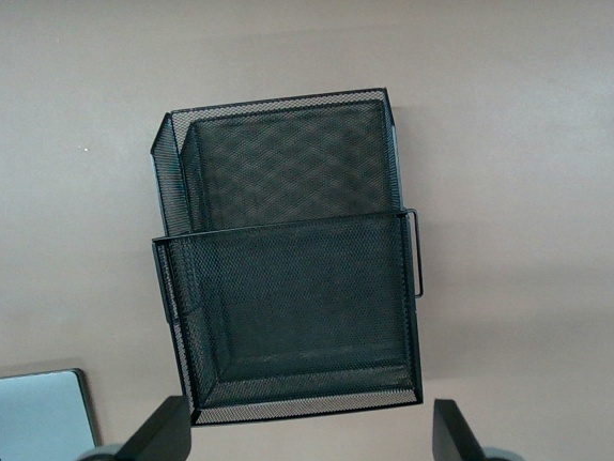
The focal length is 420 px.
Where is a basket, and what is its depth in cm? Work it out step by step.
Pixel: (284, 257)
Edges: (271, 101), (305, 416)
Size in pixels = √((305 − 271)² + (416 − 101)²) = 317 px
Physical size ≈ 37.5 cm
Distance = focal length × physical size ÷ size in pixels = 420 × 37.5 ÷ 317 = 49.7 cm
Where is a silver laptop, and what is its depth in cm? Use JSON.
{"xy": [46, 430], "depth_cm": 58.9}
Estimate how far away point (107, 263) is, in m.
0.556
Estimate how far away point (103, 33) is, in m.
0.508
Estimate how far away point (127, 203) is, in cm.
54.2
